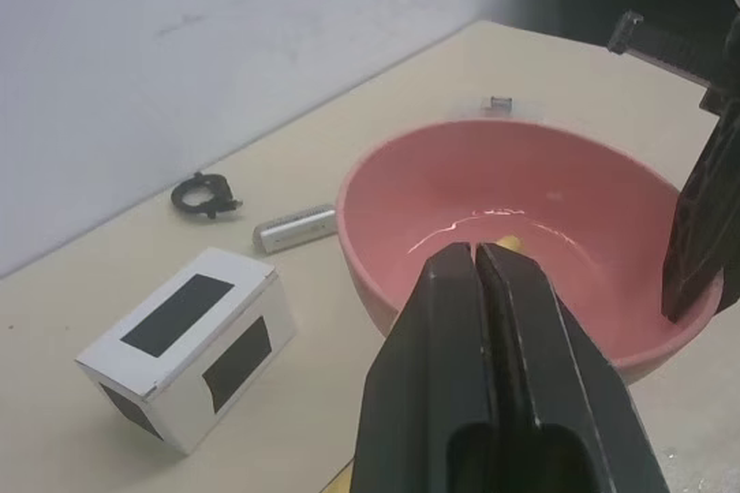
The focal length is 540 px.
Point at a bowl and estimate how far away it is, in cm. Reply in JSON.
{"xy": [526, 206], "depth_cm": 25.7}
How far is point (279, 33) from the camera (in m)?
0.60
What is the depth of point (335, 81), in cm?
68.7
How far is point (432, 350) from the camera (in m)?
0.06
